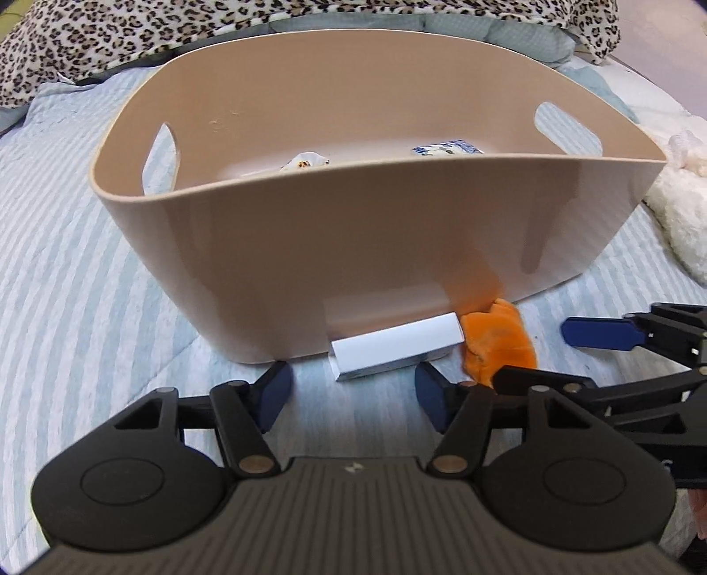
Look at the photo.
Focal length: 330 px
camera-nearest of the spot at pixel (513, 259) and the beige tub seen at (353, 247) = The beige tub seen at (353, 247).
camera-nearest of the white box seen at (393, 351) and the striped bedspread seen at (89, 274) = The white box.
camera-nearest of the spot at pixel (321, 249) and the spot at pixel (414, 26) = The spot at pixel (321, 249).
